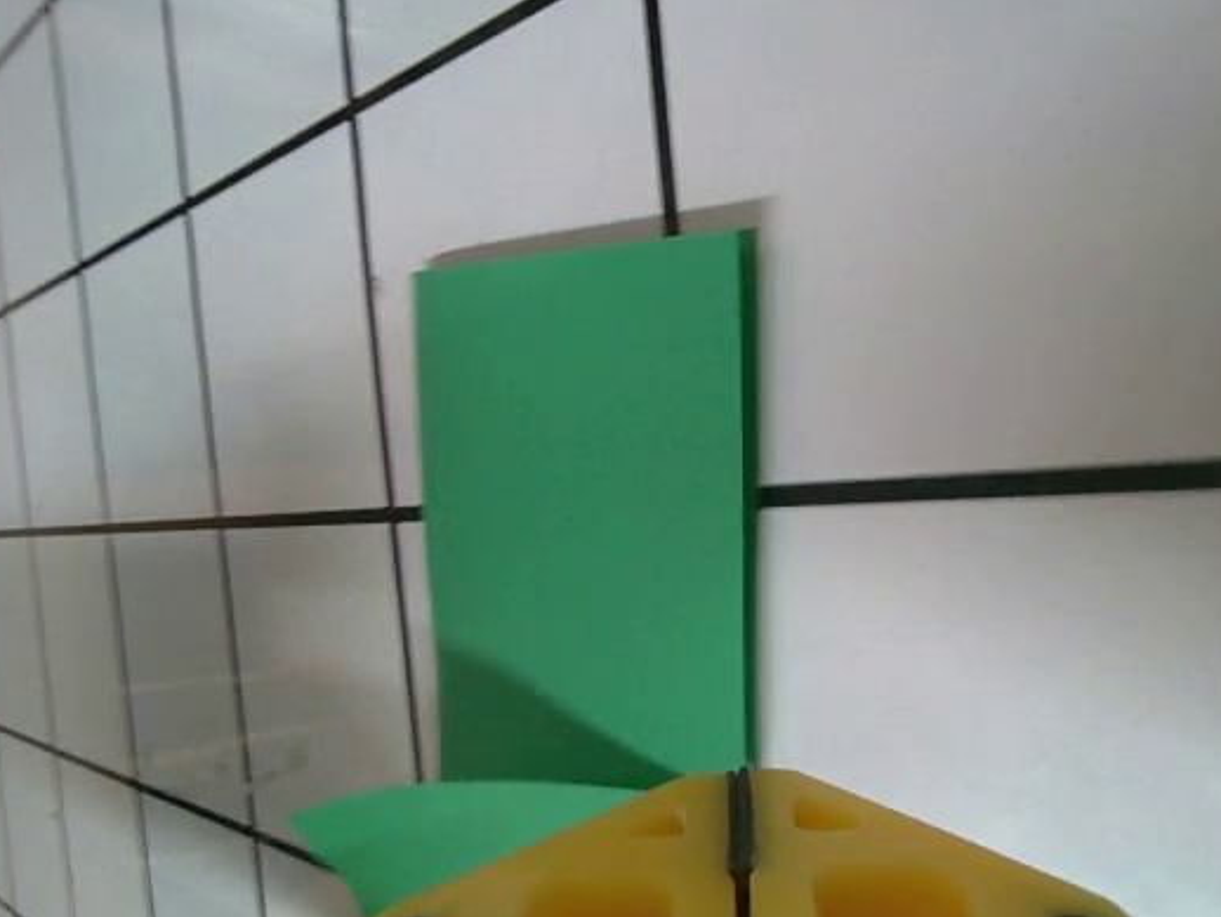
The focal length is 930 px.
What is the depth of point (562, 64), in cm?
18.0
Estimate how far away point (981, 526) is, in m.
0.134
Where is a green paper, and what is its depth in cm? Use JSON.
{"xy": [585, 375], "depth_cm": 18.2}
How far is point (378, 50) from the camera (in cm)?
21.8
